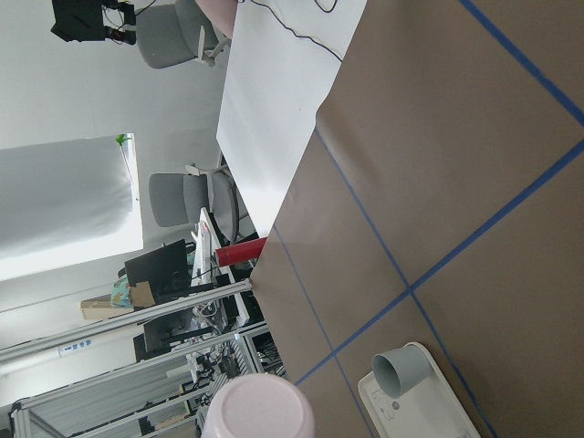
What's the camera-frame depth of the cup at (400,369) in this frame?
27.6 inches.
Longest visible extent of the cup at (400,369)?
3.8 inches.
